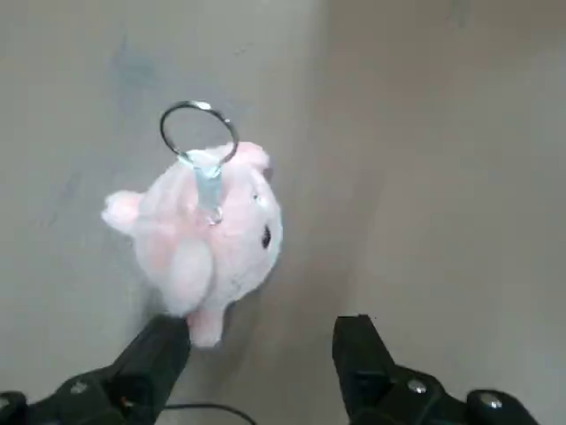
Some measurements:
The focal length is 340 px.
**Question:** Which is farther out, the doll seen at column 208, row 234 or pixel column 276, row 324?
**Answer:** pixel column 276, row 324

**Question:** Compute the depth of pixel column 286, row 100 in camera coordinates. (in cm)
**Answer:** 23.5

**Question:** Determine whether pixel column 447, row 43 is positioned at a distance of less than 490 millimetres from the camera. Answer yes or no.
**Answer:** yes

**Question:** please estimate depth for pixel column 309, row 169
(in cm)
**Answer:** 23.3

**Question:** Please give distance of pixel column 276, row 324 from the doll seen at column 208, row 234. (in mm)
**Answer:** 100

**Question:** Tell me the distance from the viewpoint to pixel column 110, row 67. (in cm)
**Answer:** 21.6

